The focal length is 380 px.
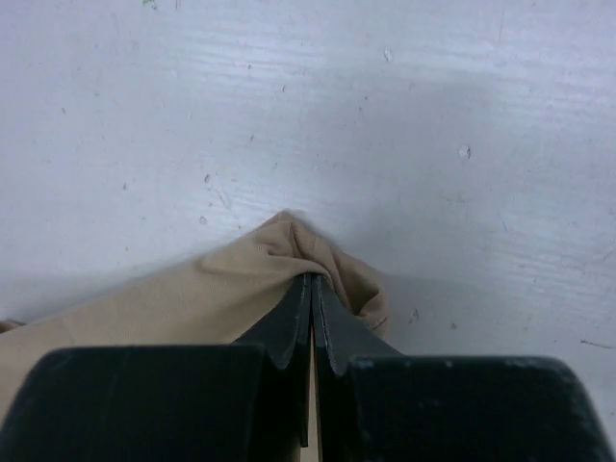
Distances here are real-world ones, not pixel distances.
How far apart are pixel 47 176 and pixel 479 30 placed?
0.660 feet

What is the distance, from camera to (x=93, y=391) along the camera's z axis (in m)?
0.032

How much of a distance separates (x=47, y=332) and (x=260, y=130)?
0.532 ft

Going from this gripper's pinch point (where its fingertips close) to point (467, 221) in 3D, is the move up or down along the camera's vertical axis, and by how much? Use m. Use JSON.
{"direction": "up", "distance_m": 0.023}

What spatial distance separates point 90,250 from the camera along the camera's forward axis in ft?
0.632

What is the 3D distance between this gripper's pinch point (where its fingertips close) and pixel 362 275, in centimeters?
2.0

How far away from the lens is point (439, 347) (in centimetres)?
15.2

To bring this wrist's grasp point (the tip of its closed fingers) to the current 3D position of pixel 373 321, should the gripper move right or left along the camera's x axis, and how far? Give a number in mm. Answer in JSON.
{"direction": "right", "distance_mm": 24}

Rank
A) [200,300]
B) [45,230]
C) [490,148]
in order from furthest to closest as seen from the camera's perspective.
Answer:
[45,230] → [200,300] → [490,148]

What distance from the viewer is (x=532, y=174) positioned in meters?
0.125

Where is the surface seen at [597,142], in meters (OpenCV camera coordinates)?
(0.088, -0.029, 0.117)

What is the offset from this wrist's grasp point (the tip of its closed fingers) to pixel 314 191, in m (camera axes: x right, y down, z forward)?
(0.001, -0.036, -0.001)

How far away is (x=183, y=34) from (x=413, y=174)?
0.341ft

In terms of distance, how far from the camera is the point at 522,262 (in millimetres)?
134

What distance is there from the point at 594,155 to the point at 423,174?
5.2 centimetres

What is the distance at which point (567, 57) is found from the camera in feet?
0.371

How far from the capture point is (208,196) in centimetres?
16.3

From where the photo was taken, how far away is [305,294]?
120 millimetres

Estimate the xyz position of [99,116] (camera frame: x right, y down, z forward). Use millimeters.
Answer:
(-97, -54, 168)

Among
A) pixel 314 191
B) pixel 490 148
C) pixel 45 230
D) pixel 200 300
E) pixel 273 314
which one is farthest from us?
pixel 45 230

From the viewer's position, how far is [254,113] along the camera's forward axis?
0.147 metres

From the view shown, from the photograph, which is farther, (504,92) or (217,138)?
(217,138)

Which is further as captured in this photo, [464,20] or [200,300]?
[200,300]

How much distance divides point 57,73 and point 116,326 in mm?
122

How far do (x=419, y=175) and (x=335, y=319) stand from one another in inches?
2.59

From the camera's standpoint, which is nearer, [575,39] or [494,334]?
[575,39]

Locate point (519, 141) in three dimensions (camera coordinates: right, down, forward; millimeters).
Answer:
(67, -31, 123)
